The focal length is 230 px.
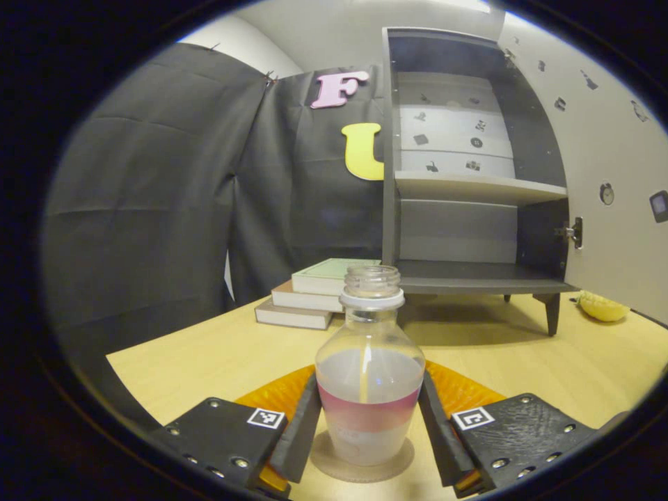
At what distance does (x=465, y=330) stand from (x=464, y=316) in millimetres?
85

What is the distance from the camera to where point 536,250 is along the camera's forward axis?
1.223ft

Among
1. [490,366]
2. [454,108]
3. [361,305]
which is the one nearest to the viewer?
[361,305]

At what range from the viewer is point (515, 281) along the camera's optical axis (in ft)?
1.022

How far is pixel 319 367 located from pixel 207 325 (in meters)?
0.477

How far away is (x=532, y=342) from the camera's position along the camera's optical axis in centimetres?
27.6

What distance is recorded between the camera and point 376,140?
2.582ft

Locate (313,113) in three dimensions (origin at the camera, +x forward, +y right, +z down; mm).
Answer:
(888, -130, -753)

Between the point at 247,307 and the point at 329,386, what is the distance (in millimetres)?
558

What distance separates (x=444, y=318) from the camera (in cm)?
47.6

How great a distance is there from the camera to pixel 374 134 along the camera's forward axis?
0.789 m

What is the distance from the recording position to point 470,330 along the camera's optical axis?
0.393 m

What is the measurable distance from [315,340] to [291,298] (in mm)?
130

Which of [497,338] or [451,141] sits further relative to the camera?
[451,141]

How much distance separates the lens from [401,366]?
0.091m

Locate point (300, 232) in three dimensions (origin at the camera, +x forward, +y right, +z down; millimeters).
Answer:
(905, -137, -86)

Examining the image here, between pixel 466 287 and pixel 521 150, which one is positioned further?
pixel 521 150

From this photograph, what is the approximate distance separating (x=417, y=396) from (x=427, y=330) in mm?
382

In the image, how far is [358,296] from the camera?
10.1 cm

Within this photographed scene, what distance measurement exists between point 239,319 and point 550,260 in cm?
74.8

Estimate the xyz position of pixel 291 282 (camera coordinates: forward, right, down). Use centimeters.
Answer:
(57.7, -11.5, 9.4)

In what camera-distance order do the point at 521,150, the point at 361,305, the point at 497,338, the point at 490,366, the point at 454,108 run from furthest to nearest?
1. the point at 454,108
2. the point at 521,150
3. the point at 497,338
4. the point at 490,366
5. the point at 361,305

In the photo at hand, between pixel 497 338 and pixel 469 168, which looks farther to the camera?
pixel 469 168
